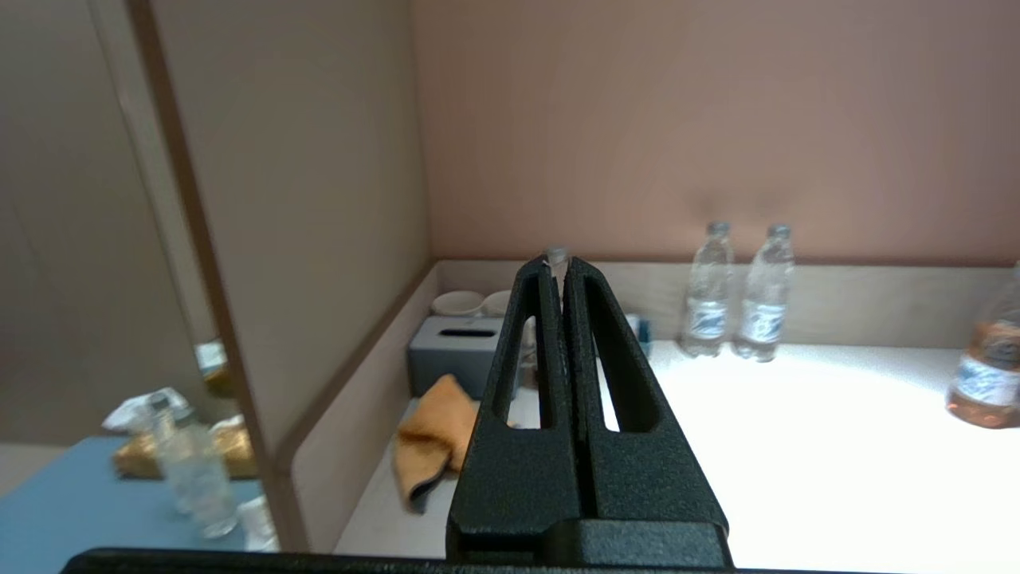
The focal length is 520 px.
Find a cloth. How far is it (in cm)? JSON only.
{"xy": [435, 426], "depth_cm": 65.1}
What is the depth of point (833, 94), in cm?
76.7
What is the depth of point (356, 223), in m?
0.623
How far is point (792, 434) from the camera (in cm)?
70.5
